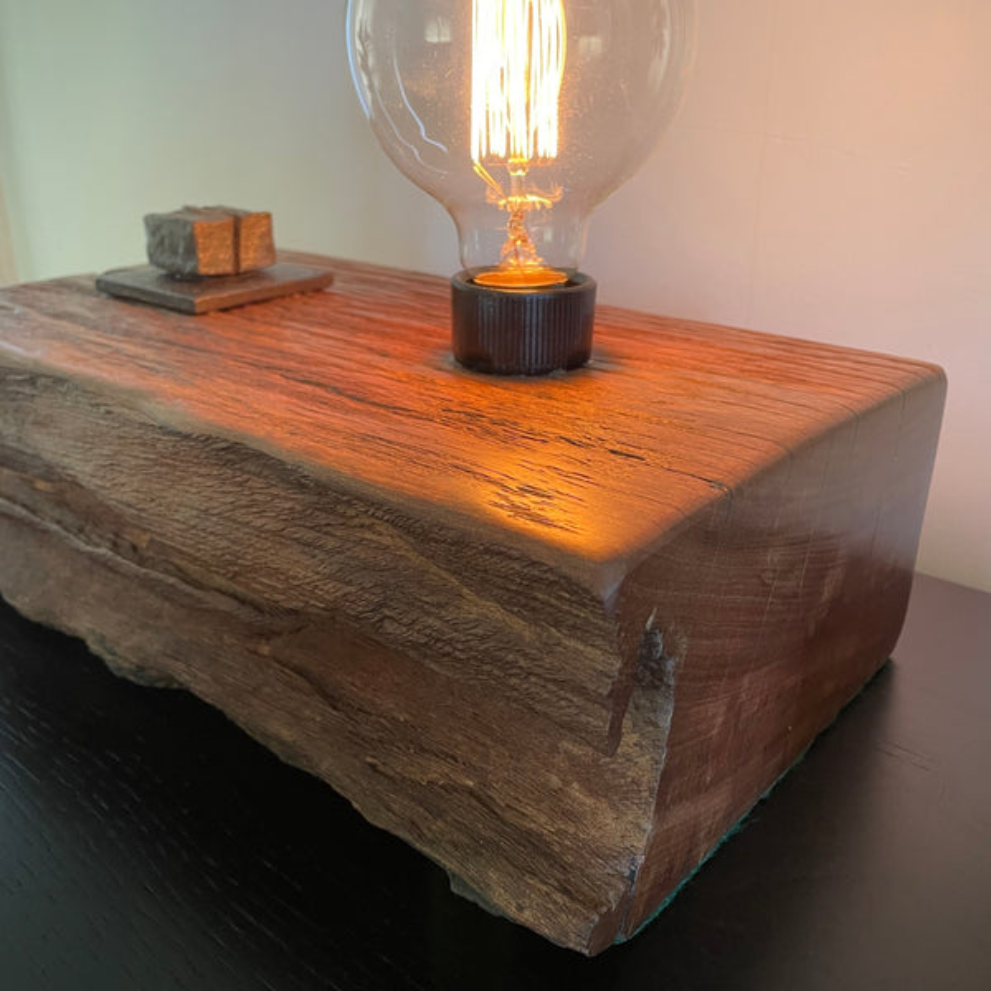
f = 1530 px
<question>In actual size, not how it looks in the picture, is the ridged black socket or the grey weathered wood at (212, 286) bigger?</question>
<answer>the grey weathered wood</answer>
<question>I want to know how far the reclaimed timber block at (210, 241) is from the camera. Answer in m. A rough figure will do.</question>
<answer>0.57 meters</answer>
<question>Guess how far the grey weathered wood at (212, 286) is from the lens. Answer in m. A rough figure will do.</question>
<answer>0.57 meters</answer>
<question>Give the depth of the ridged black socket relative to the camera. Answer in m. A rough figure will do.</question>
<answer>0.48 meters</answer>
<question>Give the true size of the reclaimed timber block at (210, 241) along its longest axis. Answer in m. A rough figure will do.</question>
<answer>0.05 meters</answer>
